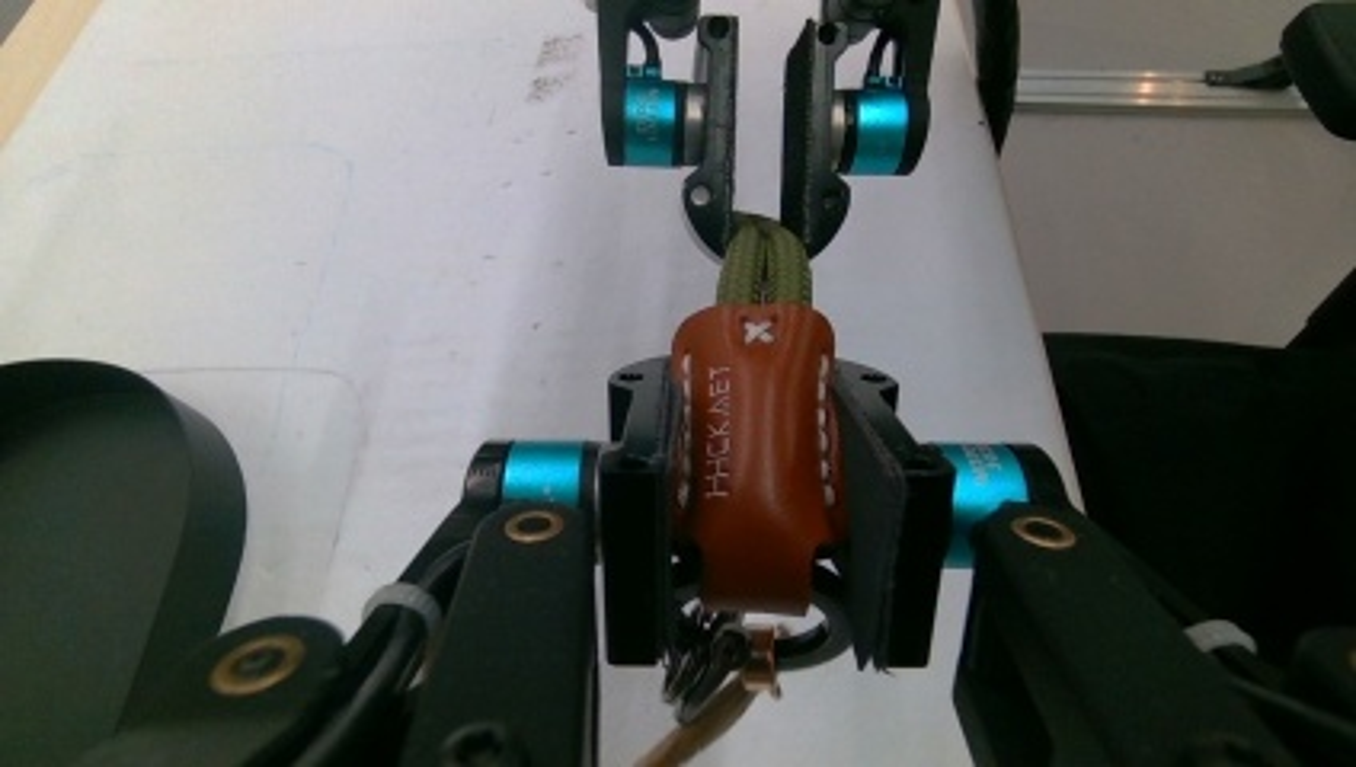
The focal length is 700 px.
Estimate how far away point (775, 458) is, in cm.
8.6
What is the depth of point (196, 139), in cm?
36.0
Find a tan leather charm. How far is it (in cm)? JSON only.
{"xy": [759, 516], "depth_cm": 8.4}
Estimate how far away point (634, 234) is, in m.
0.308
